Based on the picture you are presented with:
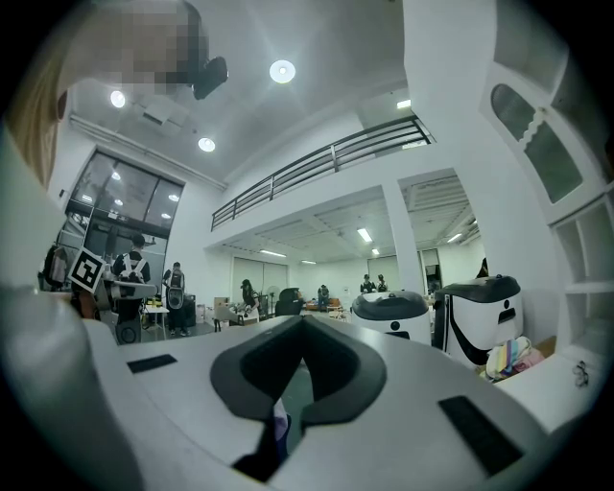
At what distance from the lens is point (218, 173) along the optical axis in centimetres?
484.6

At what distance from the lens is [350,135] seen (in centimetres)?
236.0

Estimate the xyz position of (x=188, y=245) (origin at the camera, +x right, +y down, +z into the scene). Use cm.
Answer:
(-403.6, 1.5, 428.5)

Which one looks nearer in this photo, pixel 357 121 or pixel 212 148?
pixel 357 121

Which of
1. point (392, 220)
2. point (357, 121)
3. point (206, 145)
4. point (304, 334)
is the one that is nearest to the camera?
point (304, 334)

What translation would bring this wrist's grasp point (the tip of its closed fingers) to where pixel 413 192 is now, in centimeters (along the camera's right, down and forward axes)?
(176.1, -89.8, 184.0)

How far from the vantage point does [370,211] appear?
296.9 cm

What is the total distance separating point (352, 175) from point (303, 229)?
6.926 feet

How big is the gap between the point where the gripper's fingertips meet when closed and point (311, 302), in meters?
7.740

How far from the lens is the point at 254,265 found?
247.88 inches

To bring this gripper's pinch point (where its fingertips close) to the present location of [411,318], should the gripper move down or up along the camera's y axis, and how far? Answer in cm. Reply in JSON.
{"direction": "down", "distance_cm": 38.7}

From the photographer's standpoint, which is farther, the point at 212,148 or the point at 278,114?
the point at 212,148

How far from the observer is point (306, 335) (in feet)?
0.347

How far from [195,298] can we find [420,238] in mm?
8058

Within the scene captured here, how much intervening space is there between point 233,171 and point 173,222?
284.1 centimetres

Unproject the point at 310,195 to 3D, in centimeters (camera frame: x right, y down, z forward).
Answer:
(10.4, -84.4, 239.5)

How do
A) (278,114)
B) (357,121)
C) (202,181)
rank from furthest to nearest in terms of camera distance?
(202,181) → (278,114) → (357,121)

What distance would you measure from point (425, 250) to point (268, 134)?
7854 mm

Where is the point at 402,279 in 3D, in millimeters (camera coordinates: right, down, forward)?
(1110, 396, 1436)

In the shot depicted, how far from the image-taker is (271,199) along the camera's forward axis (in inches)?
126.27

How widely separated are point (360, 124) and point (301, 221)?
2.547 m

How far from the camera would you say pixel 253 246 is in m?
5.370

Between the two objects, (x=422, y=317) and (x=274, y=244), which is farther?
(x=274, y=244)

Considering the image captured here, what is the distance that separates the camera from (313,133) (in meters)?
3.156

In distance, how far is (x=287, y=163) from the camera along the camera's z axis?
337.8cm

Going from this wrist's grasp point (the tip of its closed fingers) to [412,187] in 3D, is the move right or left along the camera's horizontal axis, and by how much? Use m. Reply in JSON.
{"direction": "right", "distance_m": 1.643}

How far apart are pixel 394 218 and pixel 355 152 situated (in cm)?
152.3
